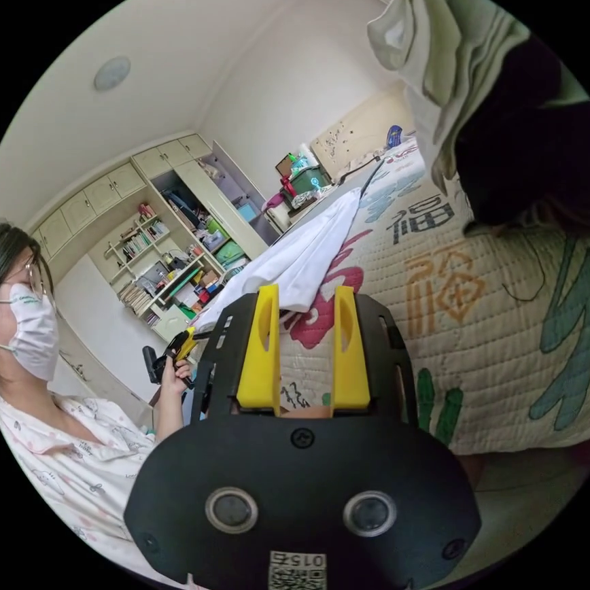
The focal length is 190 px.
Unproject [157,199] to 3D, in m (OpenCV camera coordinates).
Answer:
(-2.662, -1.808, 2.855)

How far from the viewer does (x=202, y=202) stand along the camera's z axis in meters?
3.320

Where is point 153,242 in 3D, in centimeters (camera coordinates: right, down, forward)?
(-279.8, -102.1, 311.6)

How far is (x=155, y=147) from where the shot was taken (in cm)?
263.5

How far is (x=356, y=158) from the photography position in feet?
8.122

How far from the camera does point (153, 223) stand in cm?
320.0

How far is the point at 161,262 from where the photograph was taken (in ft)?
10.594

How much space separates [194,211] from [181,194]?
20.30 inches

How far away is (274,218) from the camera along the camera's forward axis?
11.407 feet

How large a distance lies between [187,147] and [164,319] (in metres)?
3.678

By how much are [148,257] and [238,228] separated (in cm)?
197.0

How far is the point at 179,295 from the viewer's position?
3.163m

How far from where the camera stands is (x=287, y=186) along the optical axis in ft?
9.778

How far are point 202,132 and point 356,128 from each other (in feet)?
11.695

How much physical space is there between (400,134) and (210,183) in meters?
3.653

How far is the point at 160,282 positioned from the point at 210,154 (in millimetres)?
3070

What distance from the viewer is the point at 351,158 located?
8.259ft

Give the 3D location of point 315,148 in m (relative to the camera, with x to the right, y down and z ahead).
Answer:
(0.329, -2.521, 2.725)
